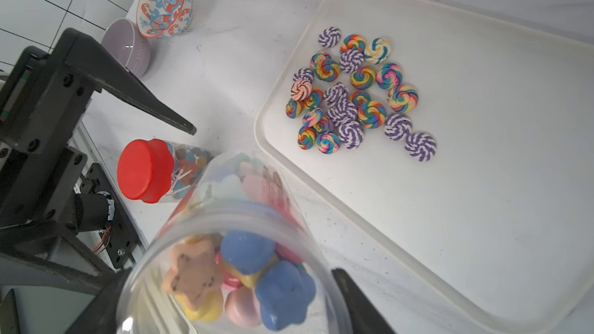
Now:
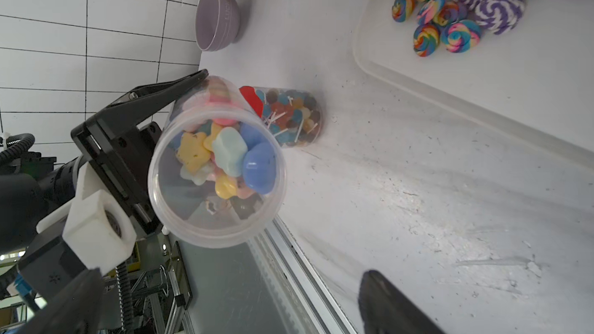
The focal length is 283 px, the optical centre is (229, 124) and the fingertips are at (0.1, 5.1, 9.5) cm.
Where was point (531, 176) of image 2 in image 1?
[357, 249]
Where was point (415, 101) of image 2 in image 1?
[293, 181]
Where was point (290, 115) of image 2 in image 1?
[194, 173]
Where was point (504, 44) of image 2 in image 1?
[351, 157]
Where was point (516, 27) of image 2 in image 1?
[358, 147]
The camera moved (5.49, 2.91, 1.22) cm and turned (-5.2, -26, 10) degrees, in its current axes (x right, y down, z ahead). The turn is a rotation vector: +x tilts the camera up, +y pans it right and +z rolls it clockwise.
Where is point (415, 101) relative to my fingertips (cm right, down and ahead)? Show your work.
In image 1: (293, 181)
Lens distortion: small
Without the rotation = (293, 181) rotated by (5.2, 26, -10) degrees = (463, 137)
Shift in x = 463 - 415 = 48 px
Pixels from centre = 463 - 229 = 234 px
Depth = (focal length * move right - pixels from centre * move ahead) / shift = (283 * 5.49 - 234 * 1.22) / 48 = (1553.67 - 285.48) / 48 = 1268.19 / 48 = 26.4 cm
Right of the camera ≈ 17.3 cm
Down from the camera ≈ -1.9 cm
From the fingertips = (right, down, depth) - fingertips = (17.3, -1.9, 26.4) - (0.1, 5.1, 9.5) = (17.2, -7.0, 16.9) cm
Would the fingertips close on that exact spot? no
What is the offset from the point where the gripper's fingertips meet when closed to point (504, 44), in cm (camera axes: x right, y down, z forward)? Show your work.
In image 1: (351, 157)
Lens distortion: small
Without the rotation = (351, 157) rotated by (5.2, 26, -10) degrees = (560, 94)
Shift in x = 560 - 504 = 56 px
Pixels from centre = 560 - 229 = 331 px
Depth = (focal length * move right - pixels from centre * move ahead) / shift = (283 * 5.49 - 331 * 1.22) / 56 = (1553.67 - 403.82) / 56 = 1149.85 / 56 = 20.5 cm
Right of the camera ≈ 20.0 cm
Down from the camera ≈ -5.4 cm
From the fingertips = (right, down, depth) - fingertips = (20.0, -5.4, 20.5) - (0.1, 5.1, 9.5) = (19.9, -10.5, 11.0) cm
Would the fingertips close on that exact spot? no
